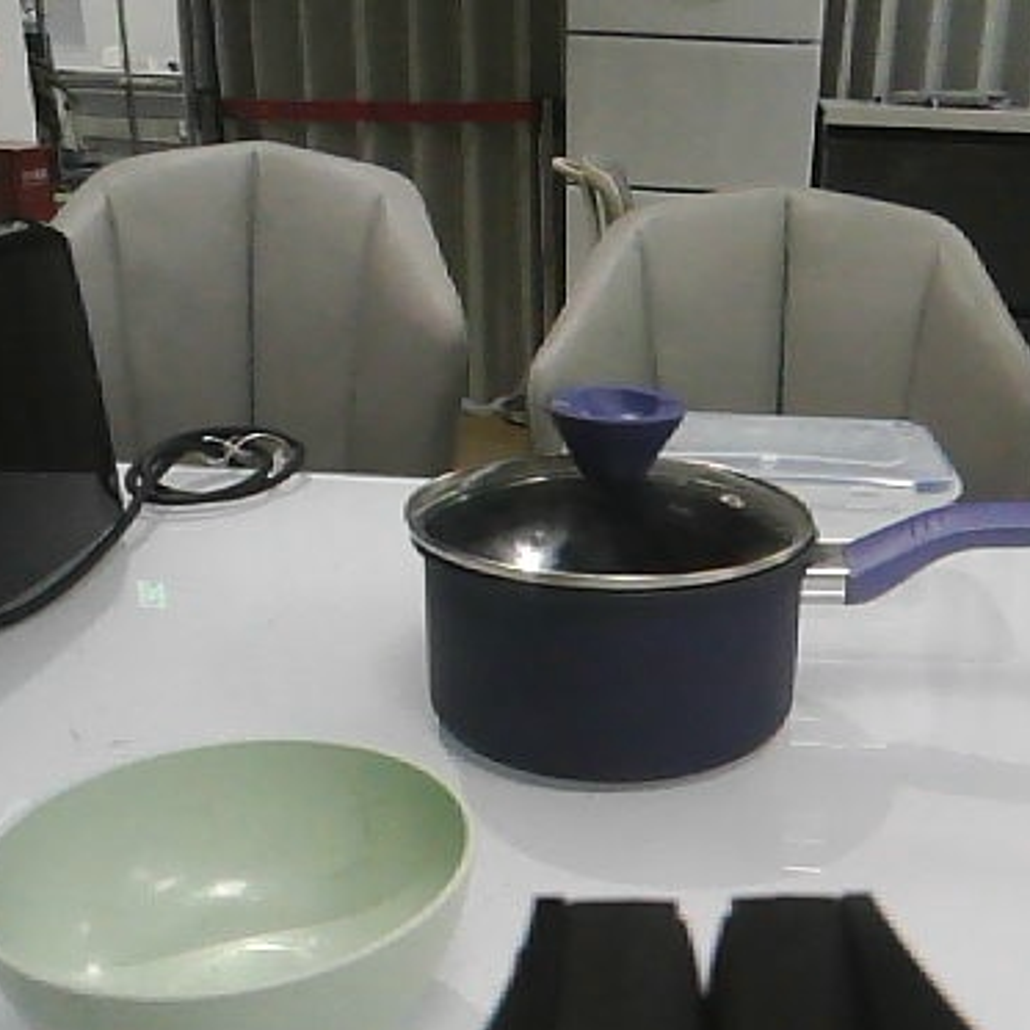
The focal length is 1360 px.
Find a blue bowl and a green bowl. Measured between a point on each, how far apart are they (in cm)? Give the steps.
Blue bowl: at (617, 429), depth ≈ 53.5 cm
Green bowl: at (211, 918), depth ≈ 45.1 cm
Difference in the image plane ≈ 21.7 cm
Depth difference = 53.5 − 45.1 = 8.4 cm
Distance = √(difference in the image plane² + depth difference²) = √(21.7² + 8.4²) = 23.3 cm
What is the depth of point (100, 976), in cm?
41.7
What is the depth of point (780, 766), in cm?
56.2
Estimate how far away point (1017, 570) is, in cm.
79.2
